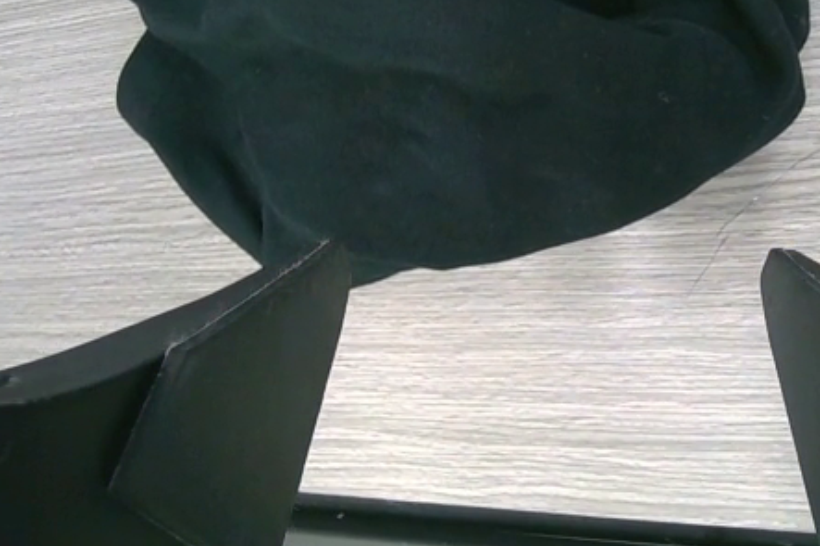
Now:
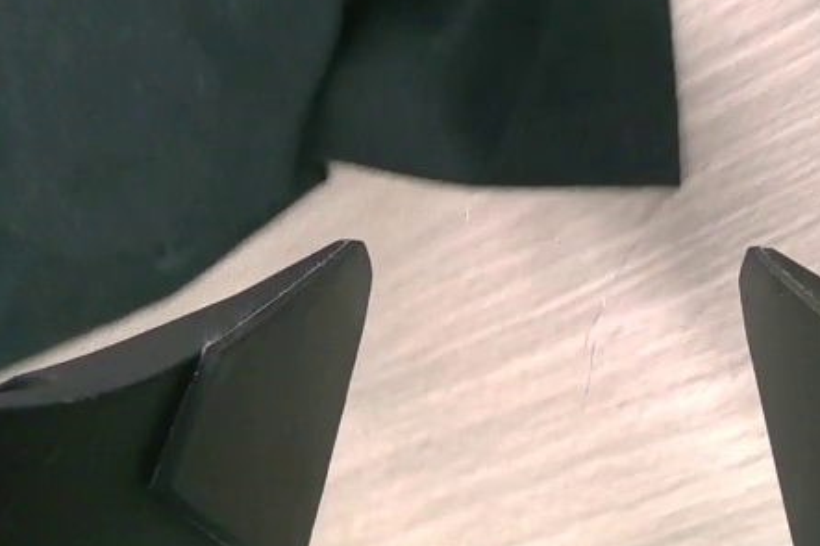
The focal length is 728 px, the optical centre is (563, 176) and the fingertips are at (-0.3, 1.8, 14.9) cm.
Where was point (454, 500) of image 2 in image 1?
[516, 341]
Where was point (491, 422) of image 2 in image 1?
[589, 279]
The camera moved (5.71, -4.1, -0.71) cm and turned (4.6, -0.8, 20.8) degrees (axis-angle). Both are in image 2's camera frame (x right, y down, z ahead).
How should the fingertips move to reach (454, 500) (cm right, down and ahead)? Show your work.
Same point in image 1: (516, 341)
Lens distortion: small
Without the rotation = (516, 341) rotated by (-4.6, 0.8, -20.8) degrees = (599, 407)
Shift in x = 599 - 454 = 145 px
Pixels from centre = 599 - 563 = 36 px
Depth = (focal length * move right - pixels from centre * move ahead) / shift = (728 * 5.71 - 36 * (-0.71)) / 145 = (4156.88 - (-25.56)) / 145 = 4182.44 / 145 = 28.8 cm
Right of the camera ~ -4.4 cm
Down from the camera ~ 13.0 cm
Offset = (right, down, depth) - fingertips = (-4.4, 13.0, 28.8) - (-0.3, 1.8, 14.9) = (-4.1, 11.2, 13.9) cm
Would the fingertips close on that exact spot? no
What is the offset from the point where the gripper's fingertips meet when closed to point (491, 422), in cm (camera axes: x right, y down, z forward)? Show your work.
Same point in image 1: (589, 279)
Lens distortion: small
Without the rotation = (589, 279) rotated by (-4.6, 0.8, -20.8) degrees = (645, 320)
Shift in x = 645 - 491 = 154 px
Pixels from centre = 645 - 563 = 82 px
Depth = (focal length * move right - pixels from centre * move ahead) / shift = (728 * 5.71 - 82 * (-0.71)) / 154 = (4156.88 - (-58.22)) / 154 = 4215.1 / 154 = 27.4 cm
Right of the camera = (x - centre x) * depth / focal length = (491 - 563) * 27.4 / 728 = -2.7 cm
Down from the camera = (y - centre y) * depth / focal length = (422 - 176) * 27.4 / 728 = 9.3 cm
Offset = (right, down, depth) - fingertips = (-2.7, 9.3, 27.4) - (-0.3, 1.8, 14.9) = (-2.4, 7.5, 12.5) cm
Would the fingertips close on that exact spot? no
